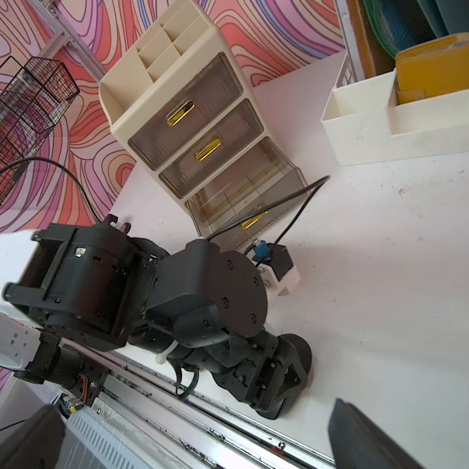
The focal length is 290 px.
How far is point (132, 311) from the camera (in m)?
0.230
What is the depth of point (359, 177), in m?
0.460
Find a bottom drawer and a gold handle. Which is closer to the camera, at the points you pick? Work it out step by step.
Bottom drawer: at (261, 178), depth ≈ 55.9 cm
Gold handle: at (183, 110), depth ≈ 45.9 cm
Compare the depths: 45.9 < 55.9
Answer: gold handle
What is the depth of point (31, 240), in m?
0.232
